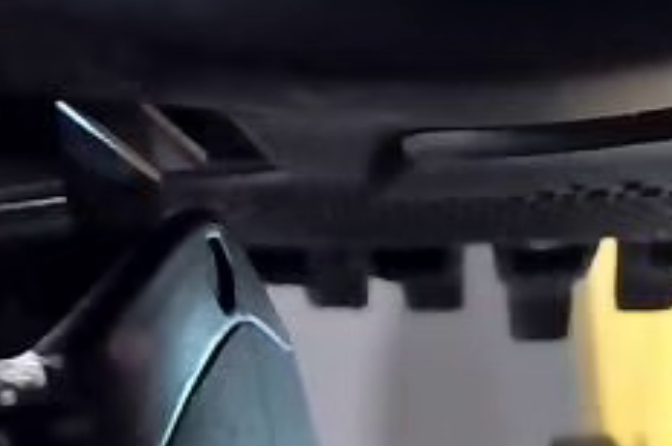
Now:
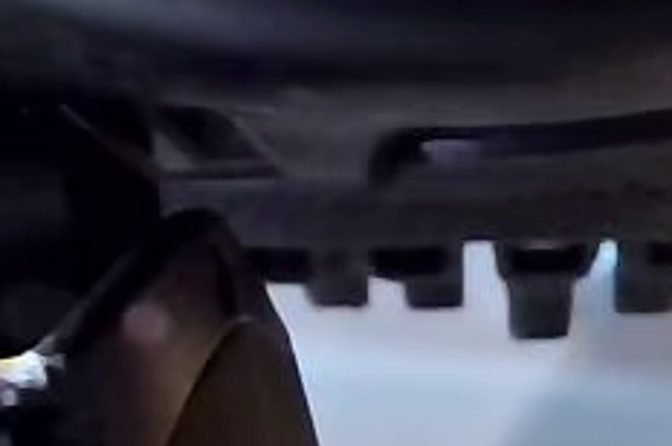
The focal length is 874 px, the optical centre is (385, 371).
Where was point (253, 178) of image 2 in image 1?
on the gripper
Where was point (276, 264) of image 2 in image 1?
on the gripper
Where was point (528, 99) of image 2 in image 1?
on the gripper
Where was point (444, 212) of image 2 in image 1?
on the gripper
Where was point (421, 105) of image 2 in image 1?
on the gripper
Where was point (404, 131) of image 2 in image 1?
on the gripper
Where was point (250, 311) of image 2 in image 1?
on the gripper
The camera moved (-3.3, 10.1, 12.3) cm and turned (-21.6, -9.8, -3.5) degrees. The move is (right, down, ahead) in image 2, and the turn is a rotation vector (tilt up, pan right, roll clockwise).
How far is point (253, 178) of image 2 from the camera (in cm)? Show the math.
Match in image 1: it moves with the camera, so can't triangulate
Depth ≈ 7.5 cm
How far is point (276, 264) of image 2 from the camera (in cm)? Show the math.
Match in image 1: it moves with the camera, so can't triangulate
Depth ≈ 9.4 cm
